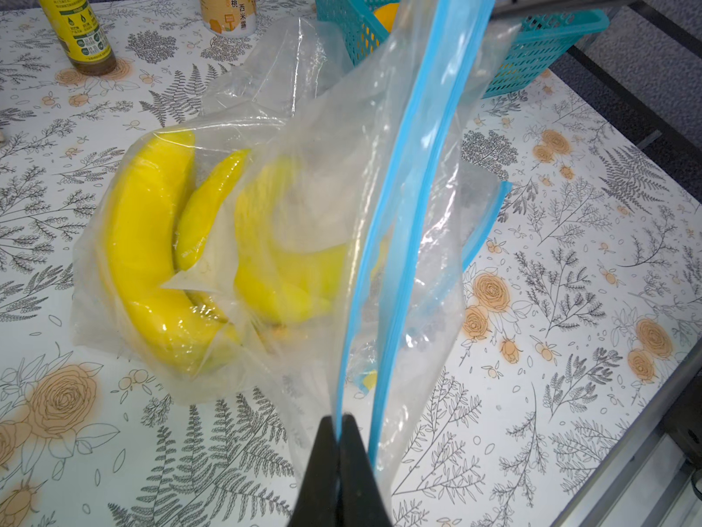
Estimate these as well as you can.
Work out how far point column 590, row 306 is from the camera's viewpoint. (in centimeters) Leave out the unit.
33.0
Depth check: is point column 17, row 504 in front of point column 73, row 119 from the camera's point of view?
Yes
What's the length of the vector from point column 662, row 503 to point column 160, row 87? (in centimeters) Leave out the unit.
61.2
More than 10 cm between the camera and point column 144, row 302?
Yes
Where along the depth axis is point column 662, row 503, counting from the camera? (in centimeters) Leave out the unit.
26.0
What's the straight distance from point column 144, row 302 over to point column 17, row 504? (in centimeters) Leave out the unit.
14.5
Of point column 89, row 443 and point column 160, row 87, which is a longer way from the camera?
point column 160, row 87
